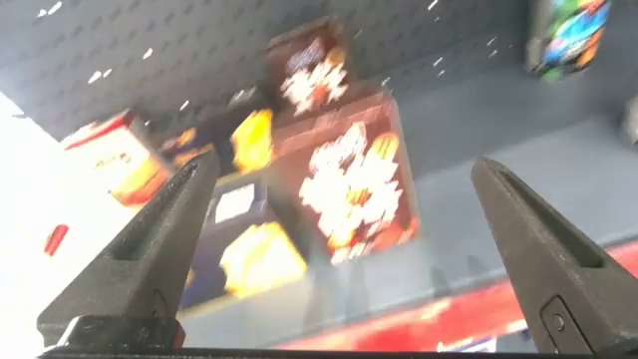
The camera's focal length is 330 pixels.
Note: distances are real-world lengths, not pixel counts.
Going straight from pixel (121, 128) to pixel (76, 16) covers 12.5 cm.
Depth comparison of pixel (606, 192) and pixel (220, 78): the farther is pixel (220, 78).
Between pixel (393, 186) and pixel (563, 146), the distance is 21.3 cm.
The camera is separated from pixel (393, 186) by 26.5 cm.
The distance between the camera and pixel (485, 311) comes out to 26.8 cm.
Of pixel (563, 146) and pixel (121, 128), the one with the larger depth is pixel (121, 128).
